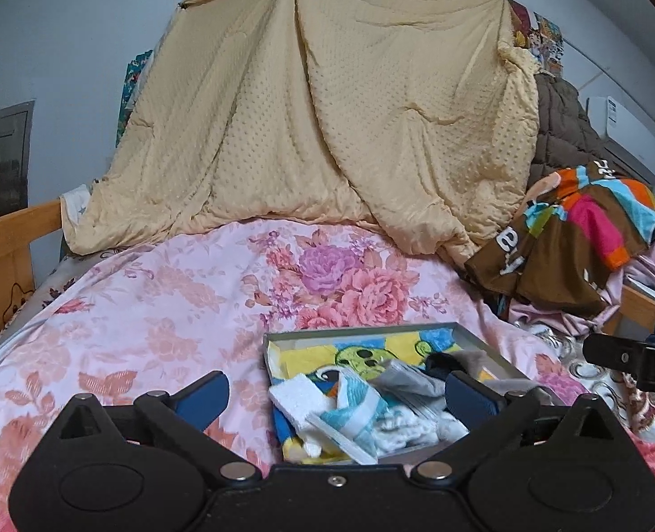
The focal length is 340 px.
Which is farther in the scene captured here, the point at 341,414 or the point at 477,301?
the point at 477,301

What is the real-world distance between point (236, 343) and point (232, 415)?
0.123 metres

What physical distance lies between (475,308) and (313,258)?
35.4 cm

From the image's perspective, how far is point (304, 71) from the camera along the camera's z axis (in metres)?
0.875

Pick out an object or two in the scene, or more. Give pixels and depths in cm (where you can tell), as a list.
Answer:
- wooden-framed bed [6,244]
- beige quilt [333,119]: 85.1 cm
- floral sheet [154,307]: 39.6 cm

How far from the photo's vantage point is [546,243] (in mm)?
584

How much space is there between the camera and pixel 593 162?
2.156 ft

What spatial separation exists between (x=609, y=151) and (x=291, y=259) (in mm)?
1632

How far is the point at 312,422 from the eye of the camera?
0.909ft

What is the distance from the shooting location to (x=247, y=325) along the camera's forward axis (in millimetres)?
481

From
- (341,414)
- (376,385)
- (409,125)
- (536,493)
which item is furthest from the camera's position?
(409,125)

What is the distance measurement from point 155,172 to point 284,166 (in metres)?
0.350

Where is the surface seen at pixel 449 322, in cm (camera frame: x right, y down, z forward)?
(22.0, 10.0, 57.4)

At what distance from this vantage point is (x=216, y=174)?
727 mm

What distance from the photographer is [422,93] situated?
3.063 ft

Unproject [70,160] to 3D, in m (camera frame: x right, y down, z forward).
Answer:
(-0.972, -0.423, 0.951)

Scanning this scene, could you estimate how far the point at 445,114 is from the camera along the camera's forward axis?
911mm

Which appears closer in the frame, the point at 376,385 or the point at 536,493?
the point at 536,493
